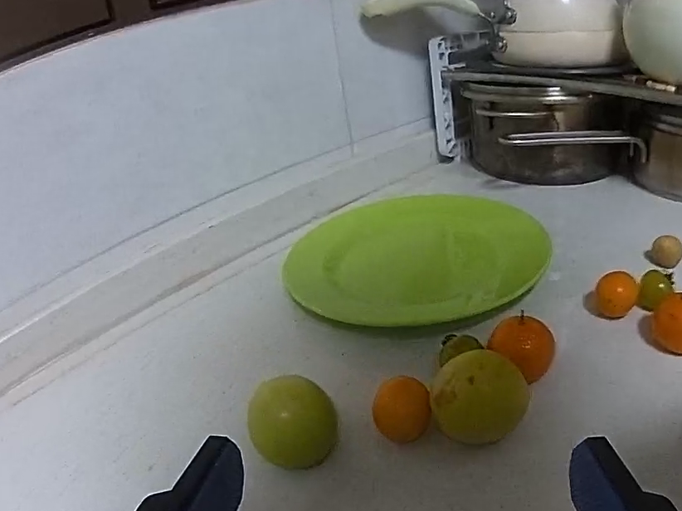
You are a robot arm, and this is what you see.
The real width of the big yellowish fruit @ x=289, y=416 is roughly 0.047 m.
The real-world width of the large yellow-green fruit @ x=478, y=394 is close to 0.049 m.
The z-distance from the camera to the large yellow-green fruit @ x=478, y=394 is 0.242 m.
